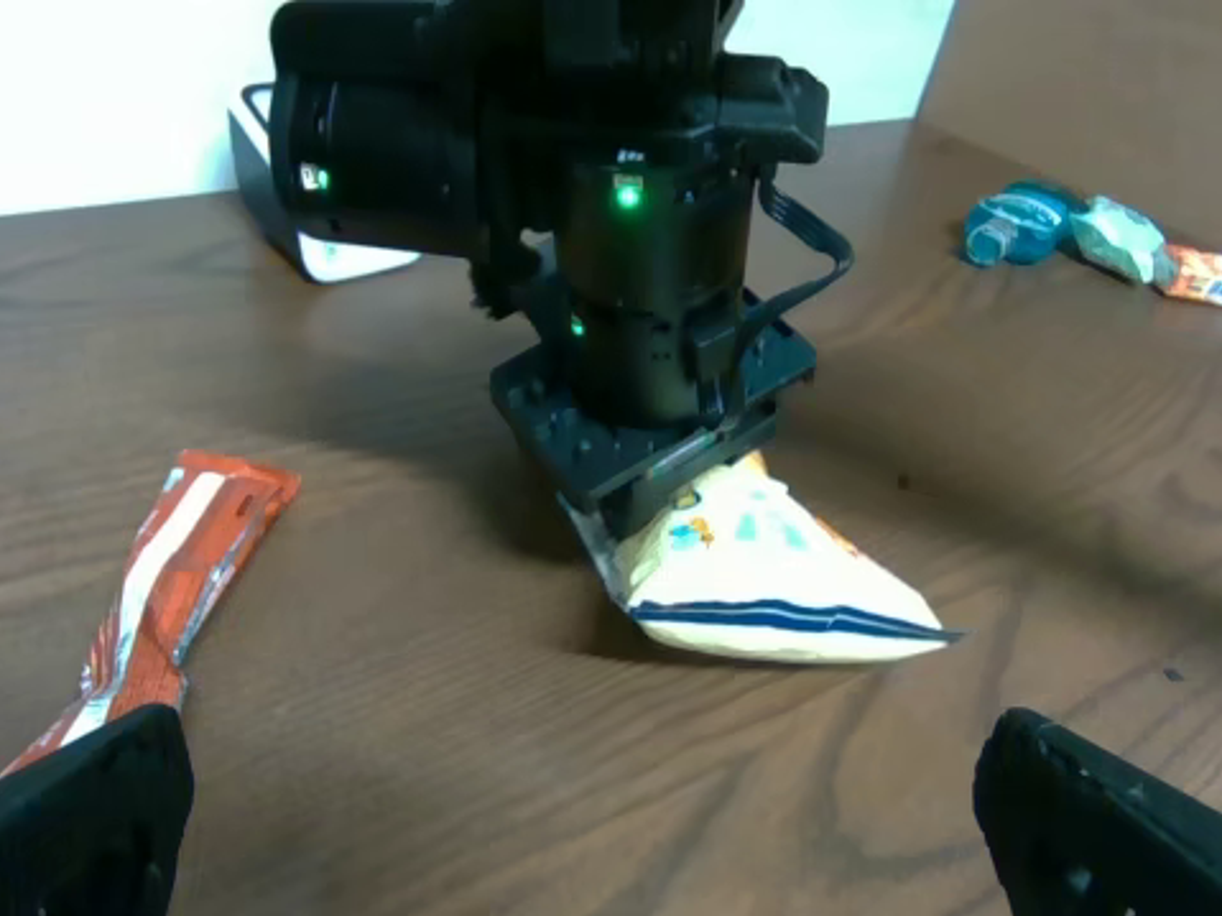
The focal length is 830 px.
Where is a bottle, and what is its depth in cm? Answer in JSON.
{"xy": [1016, 228], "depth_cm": 69.2}
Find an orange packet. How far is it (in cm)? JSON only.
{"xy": [223, 498], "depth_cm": 35.6}
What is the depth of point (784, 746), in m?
0.31
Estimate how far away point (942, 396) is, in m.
0.52
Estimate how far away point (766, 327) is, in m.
0.29
